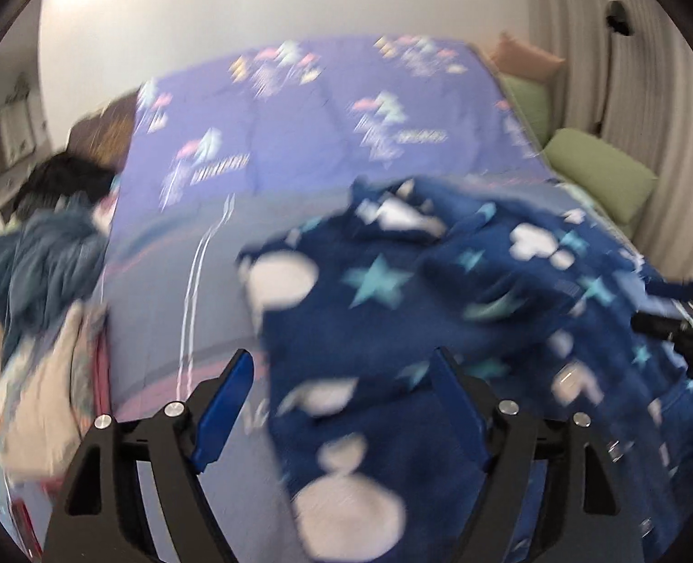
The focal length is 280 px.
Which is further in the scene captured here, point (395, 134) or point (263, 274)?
point (395, 134)

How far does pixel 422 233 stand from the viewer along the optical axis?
289mm

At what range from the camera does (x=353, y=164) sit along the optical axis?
666 millimetres

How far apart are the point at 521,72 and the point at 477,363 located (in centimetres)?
146.6

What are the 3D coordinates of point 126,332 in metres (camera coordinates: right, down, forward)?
(-0.318, 0.075, 0.309)

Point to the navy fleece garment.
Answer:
(437, 328)

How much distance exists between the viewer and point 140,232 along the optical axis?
47.3 cm

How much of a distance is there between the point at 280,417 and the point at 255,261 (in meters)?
0.152

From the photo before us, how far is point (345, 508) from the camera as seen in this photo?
11.8 cm

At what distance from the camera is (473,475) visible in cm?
12.3

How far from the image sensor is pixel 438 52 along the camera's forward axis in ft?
2.795

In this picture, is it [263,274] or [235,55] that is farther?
[235,55]

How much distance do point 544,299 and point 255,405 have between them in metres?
0.233

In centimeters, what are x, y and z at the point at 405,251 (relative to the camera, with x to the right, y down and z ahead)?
(5.7, -3.0, 26.8)

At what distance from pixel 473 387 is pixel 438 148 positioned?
2.652 ft

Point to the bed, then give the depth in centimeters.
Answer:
[174, 265], 36.3 centimeters

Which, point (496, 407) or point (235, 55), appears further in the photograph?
point (235, 55)

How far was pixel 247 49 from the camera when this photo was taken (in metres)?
0.792

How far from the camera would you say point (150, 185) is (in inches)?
26.21
